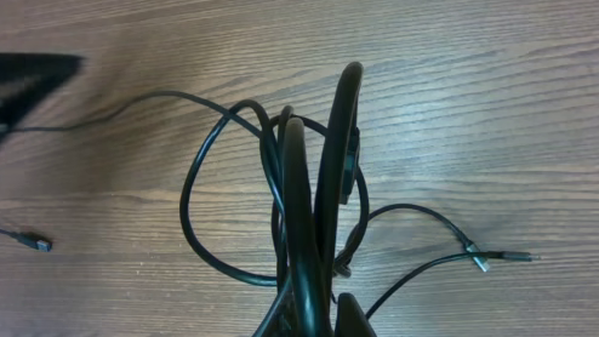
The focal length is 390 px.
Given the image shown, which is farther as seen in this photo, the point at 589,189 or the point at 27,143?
the point at 27,143

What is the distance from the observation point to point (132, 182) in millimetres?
475

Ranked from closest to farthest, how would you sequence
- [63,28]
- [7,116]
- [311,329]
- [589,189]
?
[311,329], [7,116], [589,189], [63,28]

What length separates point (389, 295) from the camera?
393 millimetres

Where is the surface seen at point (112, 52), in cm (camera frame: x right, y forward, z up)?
(-22.4, 49.1, 14.0)

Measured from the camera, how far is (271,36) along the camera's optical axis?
44.0 cm

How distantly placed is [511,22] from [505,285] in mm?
261

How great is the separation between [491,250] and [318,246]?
346 millimetres

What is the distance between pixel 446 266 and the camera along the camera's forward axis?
381 mm

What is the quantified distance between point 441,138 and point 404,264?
133 millimetres

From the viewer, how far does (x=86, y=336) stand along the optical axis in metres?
0.48

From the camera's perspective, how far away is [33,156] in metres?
0.51

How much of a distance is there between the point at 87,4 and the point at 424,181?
0.46 m

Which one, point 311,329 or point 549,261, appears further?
point 549,261

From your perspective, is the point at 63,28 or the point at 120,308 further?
the point at 63,28

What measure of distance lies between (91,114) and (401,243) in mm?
394

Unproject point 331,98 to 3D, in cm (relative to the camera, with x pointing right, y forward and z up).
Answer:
(3.5, 41.9, 7.4)

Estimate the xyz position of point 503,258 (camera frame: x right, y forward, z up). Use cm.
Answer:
(19.9, 36.7, -8.8)

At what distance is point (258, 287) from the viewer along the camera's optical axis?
430mm

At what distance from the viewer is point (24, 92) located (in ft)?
0.80

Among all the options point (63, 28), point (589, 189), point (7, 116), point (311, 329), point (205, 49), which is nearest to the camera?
point (311, 329)

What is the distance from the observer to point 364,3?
16.34 inches

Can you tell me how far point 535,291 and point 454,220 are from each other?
101 millimetres
